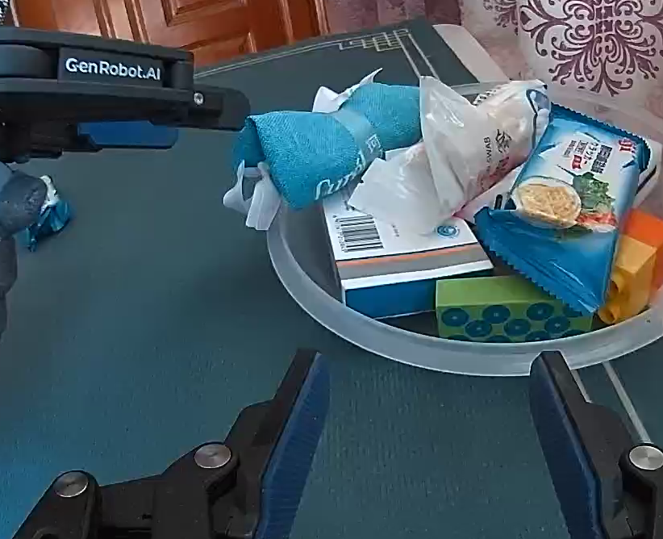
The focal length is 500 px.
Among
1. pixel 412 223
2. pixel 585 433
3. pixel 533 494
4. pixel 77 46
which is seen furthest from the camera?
pixel 412 223

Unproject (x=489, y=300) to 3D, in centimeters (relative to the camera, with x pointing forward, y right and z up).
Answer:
(17.2, 5.6, -1.2)

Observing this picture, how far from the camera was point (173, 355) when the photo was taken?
0.766 ft

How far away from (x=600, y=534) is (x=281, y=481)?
0.175ft

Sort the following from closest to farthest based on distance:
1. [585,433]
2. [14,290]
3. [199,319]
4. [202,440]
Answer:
[585,433] → [202,440] → [199,319] → [14,290]

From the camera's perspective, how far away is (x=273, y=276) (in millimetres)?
260

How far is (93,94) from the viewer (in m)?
0.131

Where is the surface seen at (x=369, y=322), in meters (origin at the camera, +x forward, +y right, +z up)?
(0.170, 0.013, -0.018)

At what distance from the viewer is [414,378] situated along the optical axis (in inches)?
7.61

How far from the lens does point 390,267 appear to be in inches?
7.77

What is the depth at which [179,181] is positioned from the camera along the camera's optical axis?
368mm

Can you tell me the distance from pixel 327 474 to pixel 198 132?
34.9 centimetres

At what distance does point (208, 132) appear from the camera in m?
0.428

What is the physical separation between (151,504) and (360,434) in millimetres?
113

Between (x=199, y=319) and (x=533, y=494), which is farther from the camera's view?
(x=199, y=319)

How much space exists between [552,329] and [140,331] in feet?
0.663

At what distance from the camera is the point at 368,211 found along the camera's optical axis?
0.228m

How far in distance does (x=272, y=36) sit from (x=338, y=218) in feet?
3.126

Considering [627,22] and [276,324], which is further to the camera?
[627,22]

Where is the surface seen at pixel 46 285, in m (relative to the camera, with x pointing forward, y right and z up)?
(0.306, -0.201, -0.014)

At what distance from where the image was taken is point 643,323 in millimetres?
140

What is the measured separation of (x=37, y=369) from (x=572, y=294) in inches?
10.75
